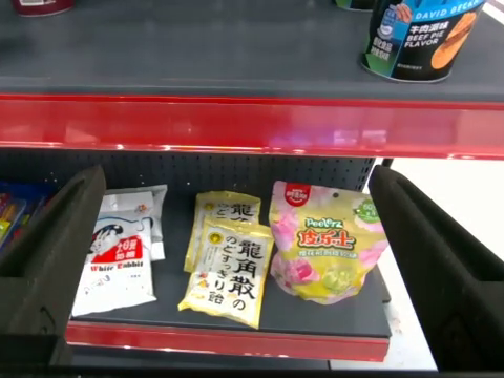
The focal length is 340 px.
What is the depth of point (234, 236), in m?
0.640
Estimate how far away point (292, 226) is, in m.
0.509
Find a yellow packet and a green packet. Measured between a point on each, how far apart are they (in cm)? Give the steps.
Yellow packet: pixel (229, 261), depth ≈ 60.2 cm
Green packet: pixel (327, 247), depth ≈ 51.2 cm
Gap across the image ≈ 14.6 cm
Depth gap = 60.2 − 51.2 = 9.0 cm
Total distance = √(gap across the image² + depth gap²) = √(14.6² + 9.0²) = 17.2 cm
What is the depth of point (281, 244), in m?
0.529
